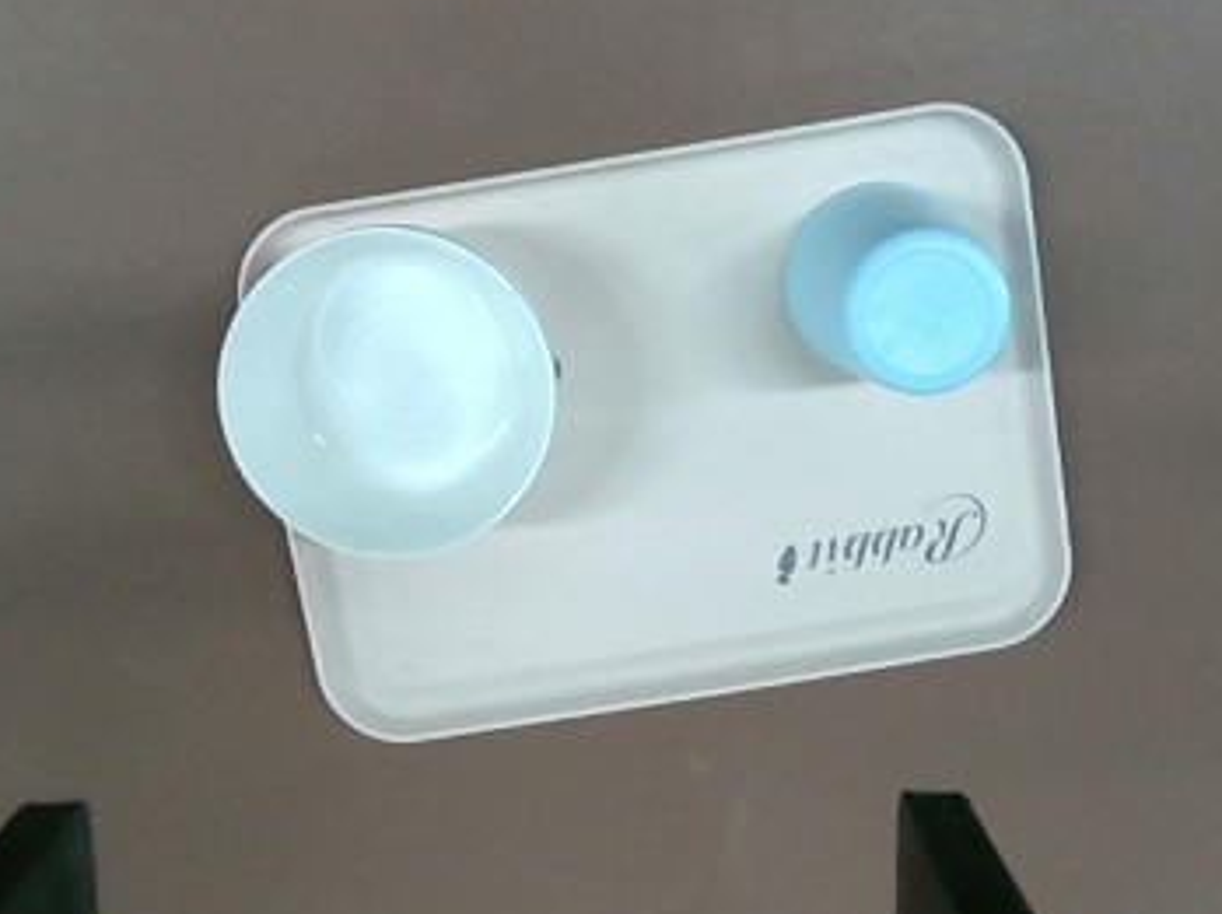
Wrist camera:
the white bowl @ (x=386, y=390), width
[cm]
12.0
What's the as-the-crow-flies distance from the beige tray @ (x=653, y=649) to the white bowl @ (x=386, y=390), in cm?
15.3
